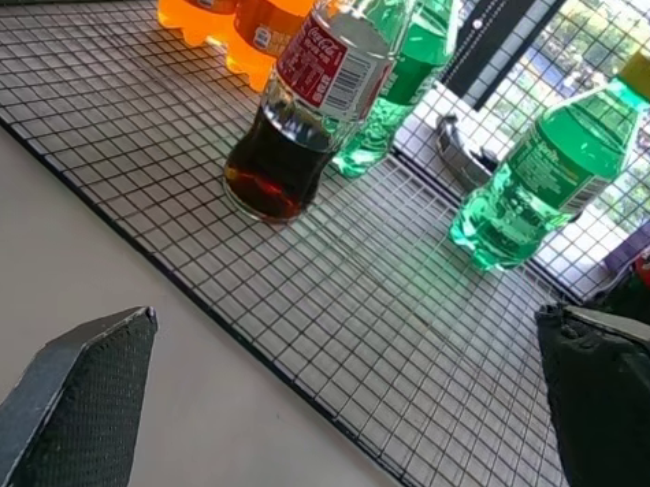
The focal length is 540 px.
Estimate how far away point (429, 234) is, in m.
0.388
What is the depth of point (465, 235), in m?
0.381
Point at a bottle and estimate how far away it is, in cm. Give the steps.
Pixel: (576, 147)
Edge pixels: (531, 125), (600, 194)
Apparent size = √((600 − 531)² + (194 − 125)²) = 98 px
Real size ≈ 6.0 cm
Depth = focal length × real size / apparent size = 540 × 6.0 / 98 = 33.1 cm
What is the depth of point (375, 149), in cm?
36.9
